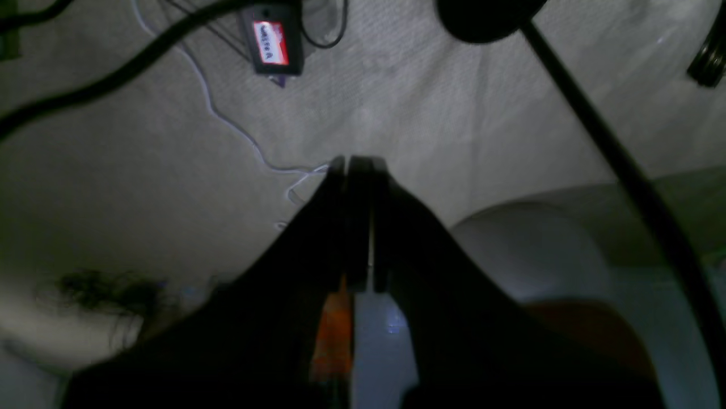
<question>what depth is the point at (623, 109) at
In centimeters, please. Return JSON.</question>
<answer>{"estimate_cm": 61.8}</answer>
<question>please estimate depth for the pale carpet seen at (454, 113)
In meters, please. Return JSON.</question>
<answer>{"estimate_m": 0.660}</answer>
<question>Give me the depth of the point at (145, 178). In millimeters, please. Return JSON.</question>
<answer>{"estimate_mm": 803}</answer>
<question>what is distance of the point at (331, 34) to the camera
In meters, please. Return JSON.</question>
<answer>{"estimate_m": 0.534}</answer>
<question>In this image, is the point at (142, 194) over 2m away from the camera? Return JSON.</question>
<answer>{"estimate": false}</answer>
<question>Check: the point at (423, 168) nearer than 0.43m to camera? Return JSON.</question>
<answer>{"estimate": false}</answer>
